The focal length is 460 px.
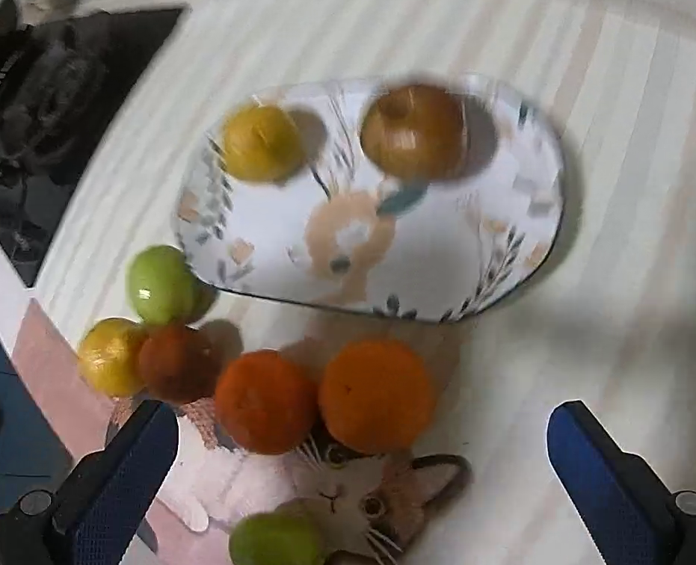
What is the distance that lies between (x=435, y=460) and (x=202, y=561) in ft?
0.636

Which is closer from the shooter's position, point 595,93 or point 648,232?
point 648,232

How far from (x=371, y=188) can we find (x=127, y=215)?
253mm

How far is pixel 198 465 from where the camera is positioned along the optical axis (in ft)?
1.009

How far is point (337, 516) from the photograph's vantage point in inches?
10.22

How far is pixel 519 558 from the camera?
21.2 cm

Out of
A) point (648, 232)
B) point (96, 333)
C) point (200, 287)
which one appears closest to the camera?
point (648, 232)

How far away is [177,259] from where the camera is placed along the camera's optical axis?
0.317 m

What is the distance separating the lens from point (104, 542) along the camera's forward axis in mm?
70

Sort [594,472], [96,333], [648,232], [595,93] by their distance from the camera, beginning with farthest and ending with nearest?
[96,333], [595,93], [648,232], [594,472]

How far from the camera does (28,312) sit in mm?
451

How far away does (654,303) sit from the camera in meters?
0.219

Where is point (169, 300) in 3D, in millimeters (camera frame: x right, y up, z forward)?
(-125, -13, 308)

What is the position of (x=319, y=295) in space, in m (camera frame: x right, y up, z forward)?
(-0.017, -0.008, 0.278)

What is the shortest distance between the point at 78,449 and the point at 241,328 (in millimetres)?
224

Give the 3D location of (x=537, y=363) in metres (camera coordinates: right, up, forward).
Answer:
(0.104, -0.045, 0.239)

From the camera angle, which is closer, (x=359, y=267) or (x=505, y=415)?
(x=505, y=415)

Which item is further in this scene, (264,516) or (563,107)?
(563,107)

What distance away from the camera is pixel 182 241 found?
32.7 centimetres

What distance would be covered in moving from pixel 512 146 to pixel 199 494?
0.319 m

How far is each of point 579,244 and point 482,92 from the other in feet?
0.367

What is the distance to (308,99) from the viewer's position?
1.055ft

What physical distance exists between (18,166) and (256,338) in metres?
0.555
